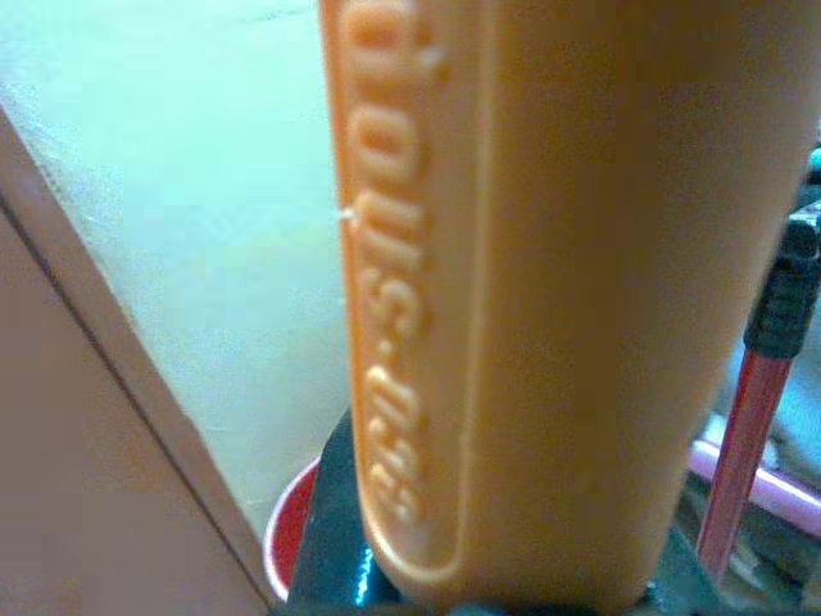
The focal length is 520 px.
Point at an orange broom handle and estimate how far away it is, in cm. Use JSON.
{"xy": [512, 295], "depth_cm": 5.4}
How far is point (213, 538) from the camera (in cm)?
65.2
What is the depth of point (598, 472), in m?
0.060
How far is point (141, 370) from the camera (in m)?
0.521
